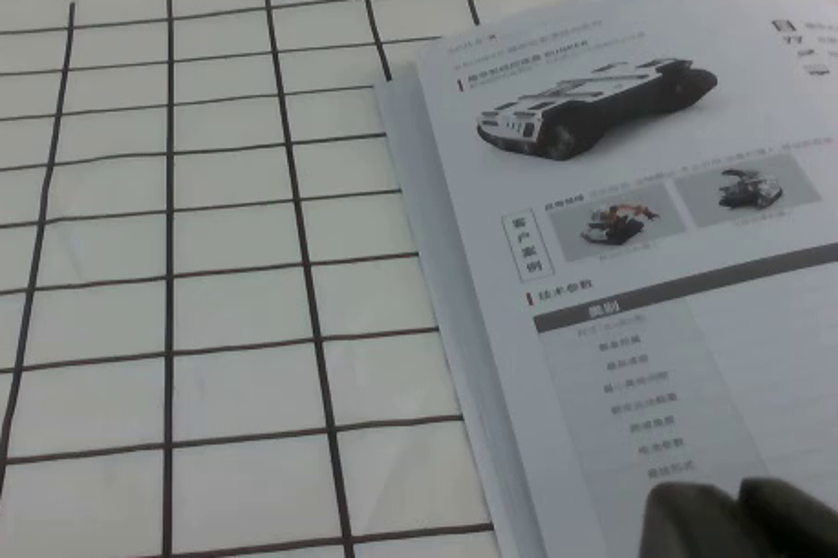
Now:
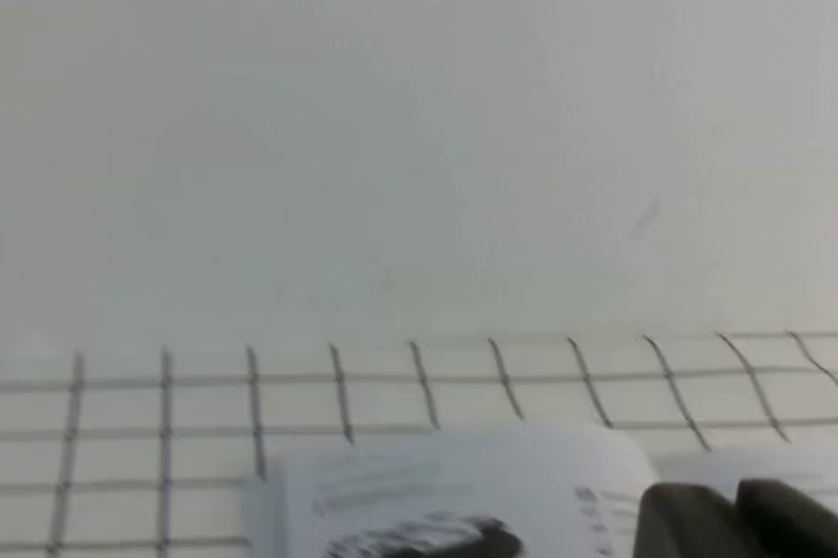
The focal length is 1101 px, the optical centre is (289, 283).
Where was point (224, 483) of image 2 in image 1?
[352, 83]
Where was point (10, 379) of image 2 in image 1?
[101, 20]
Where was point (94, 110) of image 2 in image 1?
out of view
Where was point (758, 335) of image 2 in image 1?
out of view
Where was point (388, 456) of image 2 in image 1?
[539, 32]
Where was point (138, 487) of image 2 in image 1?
[254, 98]
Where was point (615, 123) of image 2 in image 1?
out of view
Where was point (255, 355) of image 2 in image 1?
out of view
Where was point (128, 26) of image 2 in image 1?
out of view
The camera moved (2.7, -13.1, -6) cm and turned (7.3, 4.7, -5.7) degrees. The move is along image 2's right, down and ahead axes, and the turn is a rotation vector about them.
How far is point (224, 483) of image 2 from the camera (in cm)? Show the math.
In image 1: (352, 83)
Lens distortion: small
With the camera's turn undone = (352, 83) rotated by (-7.3, -4.7, 5.7) degrees = (274, 228)
Shift in y = 228 − 483 = -255 px
Pixels from centre = 228 − 283 = -55 px
Depth = (focal length × move down − pixels from centre × move ahead) / shift = (1101 × (-13.1) − (-55) × (-6)) / (-255) = (-14423.1 − 330) / (-255) = -14753.1 / (-255) = 57.9 cm
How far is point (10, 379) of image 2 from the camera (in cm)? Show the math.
In image 1: (101, 20)
Lens distortion: small
With the camera's turn undone = (101, 20) rotated by (-7.3, -4.7, 5.7) degrees = (32, 140)
Shift in y = 140 − 379 = -239 px
Pixels from centre = 140 − 283 = -143 px
Depth = (focal length × move down − pixels from centre × move ahead) / shift = (1101 × (-13.1) − (-143) × (-6)) / (-239) = (-14423.1 − 858) / (-239) = -15281.1 / (-239) = 63.9 cm
